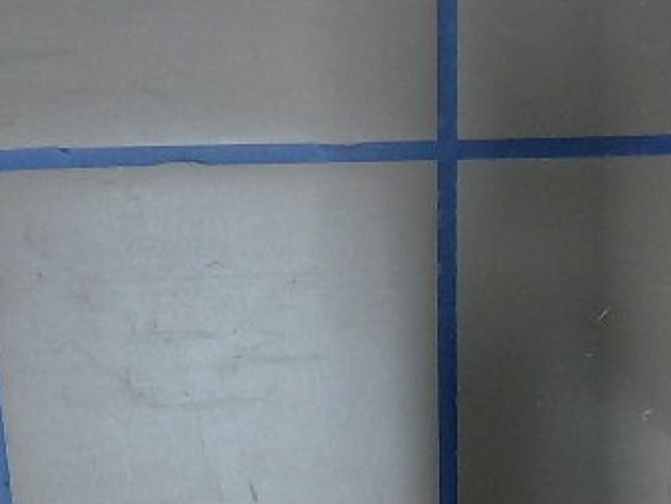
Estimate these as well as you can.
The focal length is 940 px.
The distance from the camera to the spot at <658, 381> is 0.472 meters.
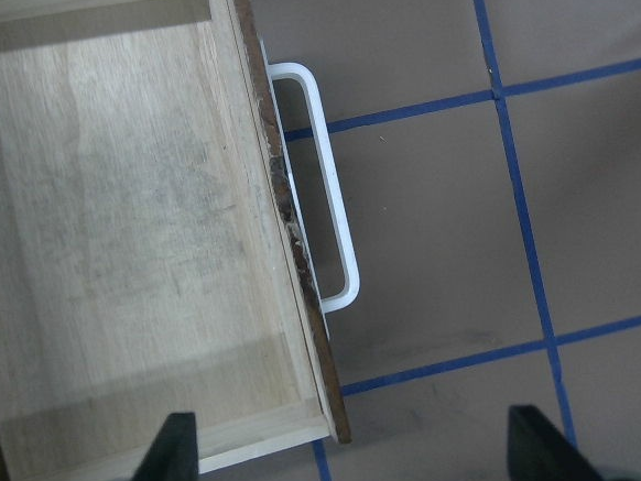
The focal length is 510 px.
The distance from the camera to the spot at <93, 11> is 0.340 meters.
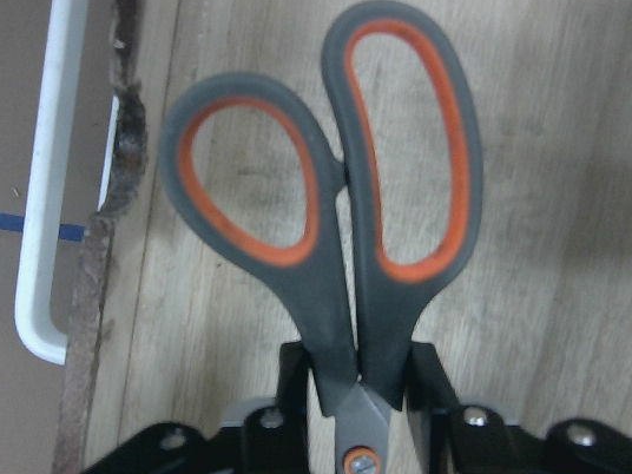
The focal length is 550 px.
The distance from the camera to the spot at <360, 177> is 0.136 meters.
